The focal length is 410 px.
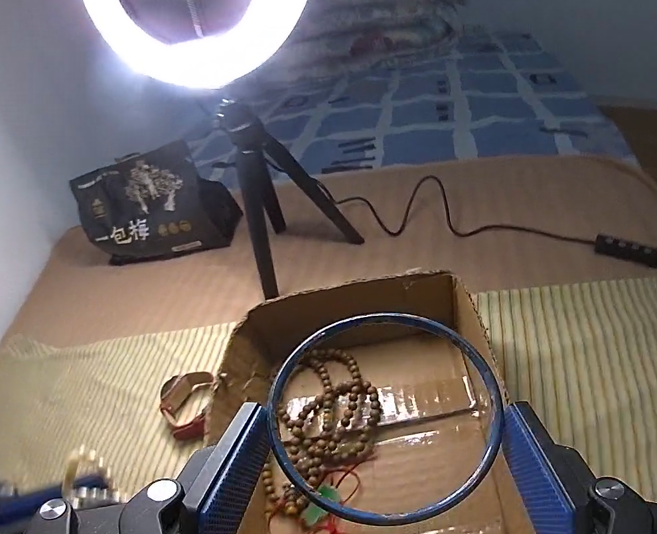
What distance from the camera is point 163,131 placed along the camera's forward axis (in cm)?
96.9

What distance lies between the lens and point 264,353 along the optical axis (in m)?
0.31

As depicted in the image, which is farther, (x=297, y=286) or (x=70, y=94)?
(x=70, y=94)

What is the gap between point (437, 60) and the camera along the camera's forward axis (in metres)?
0.94

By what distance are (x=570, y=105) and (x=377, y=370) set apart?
622 millimetres

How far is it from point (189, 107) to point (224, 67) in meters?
0.90

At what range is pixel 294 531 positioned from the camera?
219 mm

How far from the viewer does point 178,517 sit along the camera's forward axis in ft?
0.23

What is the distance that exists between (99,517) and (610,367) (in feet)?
0.99

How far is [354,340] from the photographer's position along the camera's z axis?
0.31 metres

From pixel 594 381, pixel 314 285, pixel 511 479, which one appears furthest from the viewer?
pixel 314 285

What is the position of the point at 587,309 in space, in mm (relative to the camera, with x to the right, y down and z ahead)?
(204, 31, 275)

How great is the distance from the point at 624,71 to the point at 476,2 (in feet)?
2.03

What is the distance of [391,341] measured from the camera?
308 mm

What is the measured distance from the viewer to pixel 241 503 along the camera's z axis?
0.09 m

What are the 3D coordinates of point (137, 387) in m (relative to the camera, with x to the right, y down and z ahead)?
(-0.192, 0.113, 0.359)

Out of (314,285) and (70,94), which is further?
(70,94)
